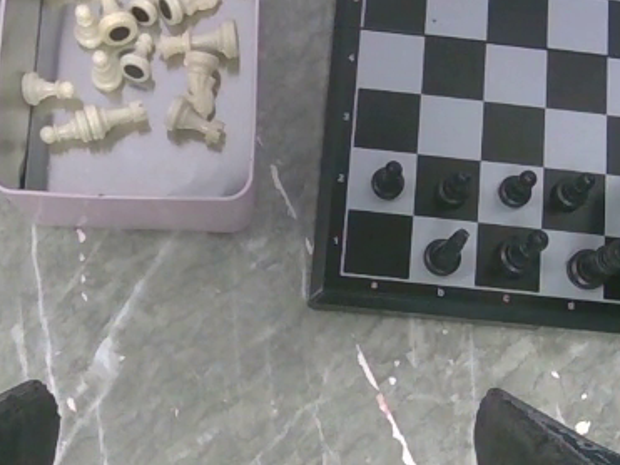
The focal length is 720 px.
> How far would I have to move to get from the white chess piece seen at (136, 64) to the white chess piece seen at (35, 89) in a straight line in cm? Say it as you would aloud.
Five centimetres.
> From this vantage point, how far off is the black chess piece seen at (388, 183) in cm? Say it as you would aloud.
Thirty-four centimetres.
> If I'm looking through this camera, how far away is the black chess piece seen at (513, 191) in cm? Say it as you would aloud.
Thirty-five centimetres.
